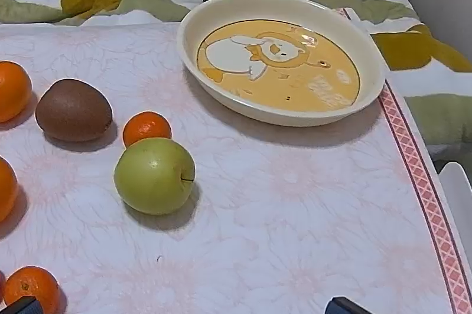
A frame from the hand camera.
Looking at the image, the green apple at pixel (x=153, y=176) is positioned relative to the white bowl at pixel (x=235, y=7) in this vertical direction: down.
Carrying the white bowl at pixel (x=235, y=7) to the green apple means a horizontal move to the left in the frame.
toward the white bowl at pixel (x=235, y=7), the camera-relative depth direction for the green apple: farther
